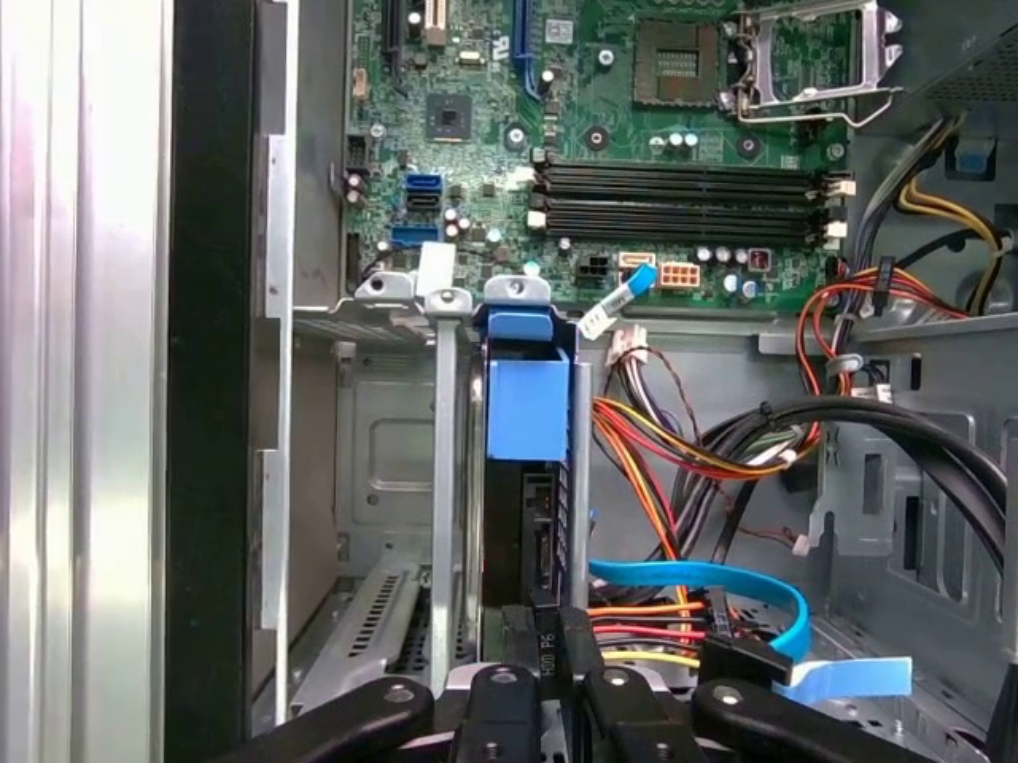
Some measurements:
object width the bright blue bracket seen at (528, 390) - 2.1 centimetres
